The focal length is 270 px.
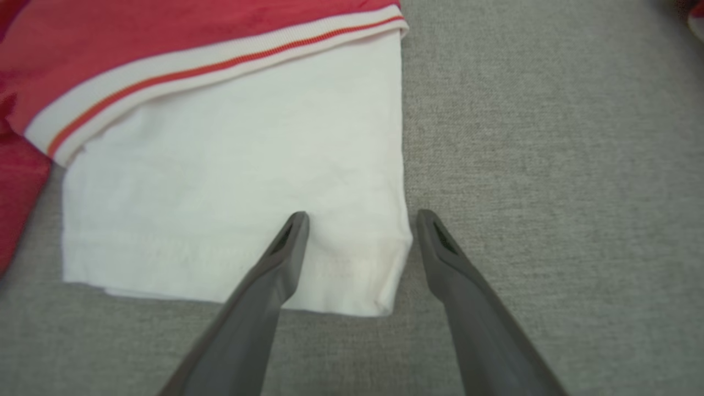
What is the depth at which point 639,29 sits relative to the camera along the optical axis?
0.443 ft

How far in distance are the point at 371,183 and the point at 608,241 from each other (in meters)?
0.091

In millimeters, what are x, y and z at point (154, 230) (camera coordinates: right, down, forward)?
(-69, 12, 96)

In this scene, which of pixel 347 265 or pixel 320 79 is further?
pixel 320 79

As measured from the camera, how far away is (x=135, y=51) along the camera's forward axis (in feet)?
0.328

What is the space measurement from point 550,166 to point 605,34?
9.3cm

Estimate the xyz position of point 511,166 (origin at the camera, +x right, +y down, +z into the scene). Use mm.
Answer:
(65, -12, 107)

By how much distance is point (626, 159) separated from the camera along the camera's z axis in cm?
10.8

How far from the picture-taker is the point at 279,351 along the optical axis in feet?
0.291

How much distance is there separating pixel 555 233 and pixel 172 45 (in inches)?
6.46

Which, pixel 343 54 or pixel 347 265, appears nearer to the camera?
pixel 347 265

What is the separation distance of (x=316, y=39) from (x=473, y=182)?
0.091m

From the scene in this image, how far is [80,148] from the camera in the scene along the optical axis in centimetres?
9.8

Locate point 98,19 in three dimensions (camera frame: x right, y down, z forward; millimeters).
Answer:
(-93, -66, 95)

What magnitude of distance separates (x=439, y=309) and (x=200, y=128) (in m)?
0.113

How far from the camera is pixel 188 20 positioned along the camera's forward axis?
4.23 inches

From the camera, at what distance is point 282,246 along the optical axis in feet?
0.296

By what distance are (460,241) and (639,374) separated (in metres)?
0.074

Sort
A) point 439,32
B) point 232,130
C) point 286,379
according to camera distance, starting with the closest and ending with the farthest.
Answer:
point 286,379 < point 232,130 < point 439,32

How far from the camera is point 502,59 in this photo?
0.414ft

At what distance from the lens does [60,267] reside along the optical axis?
9.8 cm

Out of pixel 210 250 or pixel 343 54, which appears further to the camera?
pixel 343 54

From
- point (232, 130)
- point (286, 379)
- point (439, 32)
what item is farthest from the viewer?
point (439, 32)
